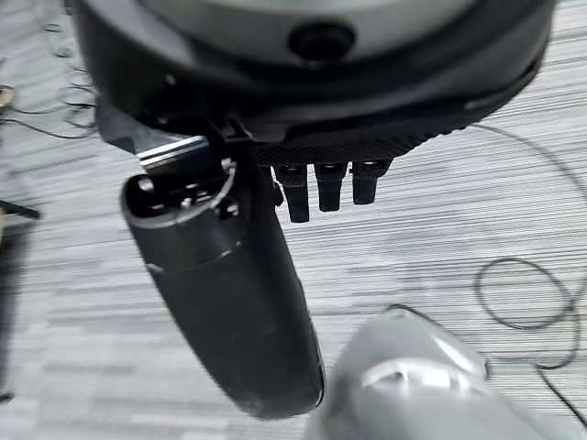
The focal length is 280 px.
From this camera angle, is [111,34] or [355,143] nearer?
[111,34]

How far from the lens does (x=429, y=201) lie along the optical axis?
0.668 m

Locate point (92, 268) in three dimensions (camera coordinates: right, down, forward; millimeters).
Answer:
(-619, 124, 845)

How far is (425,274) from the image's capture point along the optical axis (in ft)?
2.063

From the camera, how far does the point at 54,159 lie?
1.007 metres

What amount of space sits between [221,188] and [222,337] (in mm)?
38

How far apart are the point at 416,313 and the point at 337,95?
25.73 inches

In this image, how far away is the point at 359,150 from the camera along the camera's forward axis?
0.074 m

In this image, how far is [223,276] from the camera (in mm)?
63

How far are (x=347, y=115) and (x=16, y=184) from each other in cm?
144.1

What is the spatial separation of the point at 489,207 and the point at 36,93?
66.99 inches

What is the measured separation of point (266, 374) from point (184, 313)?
3.2 centimetres

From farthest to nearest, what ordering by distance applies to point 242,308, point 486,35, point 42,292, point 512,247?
point 42,292, point 512,247, point 242,308, point 486,35

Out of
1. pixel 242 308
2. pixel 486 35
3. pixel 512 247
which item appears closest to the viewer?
pixel 486 35

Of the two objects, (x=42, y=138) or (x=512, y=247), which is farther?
(x=42, y=138)

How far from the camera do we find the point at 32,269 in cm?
90.3

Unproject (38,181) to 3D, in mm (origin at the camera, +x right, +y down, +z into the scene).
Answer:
(-934, -170, 999)

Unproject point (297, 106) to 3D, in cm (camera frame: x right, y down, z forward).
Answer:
(0.1, -2.3, 5.2)

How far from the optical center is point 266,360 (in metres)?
0.078

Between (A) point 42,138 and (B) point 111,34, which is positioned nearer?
(B) point 111,34

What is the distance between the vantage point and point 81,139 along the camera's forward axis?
99.5 cm

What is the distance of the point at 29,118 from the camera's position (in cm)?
111.0

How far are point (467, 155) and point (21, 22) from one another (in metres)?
2.140
